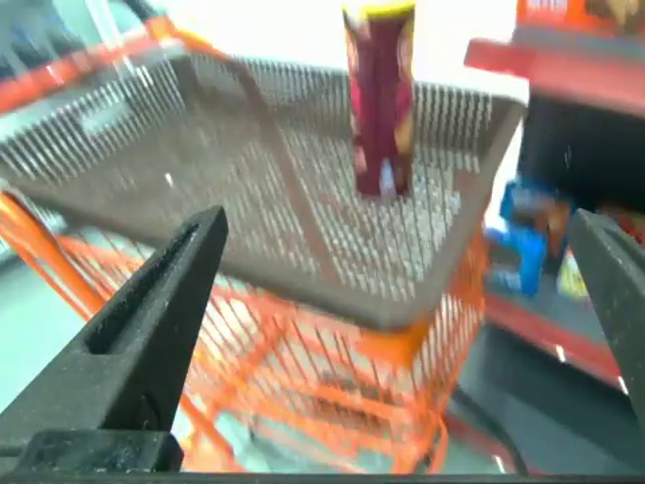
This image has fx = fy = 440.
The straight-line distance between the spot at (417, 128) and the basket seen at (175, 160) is 0.330 m.
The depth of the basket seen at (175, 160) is 0.621 m.
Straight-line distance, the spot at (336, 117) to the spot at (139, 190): 0.283 m.
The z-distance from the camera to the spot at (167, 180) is 0.596 m.
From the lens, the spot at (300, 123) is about 0.630 m away.
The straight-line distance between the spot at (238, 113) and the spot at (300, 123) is 0.101 m.
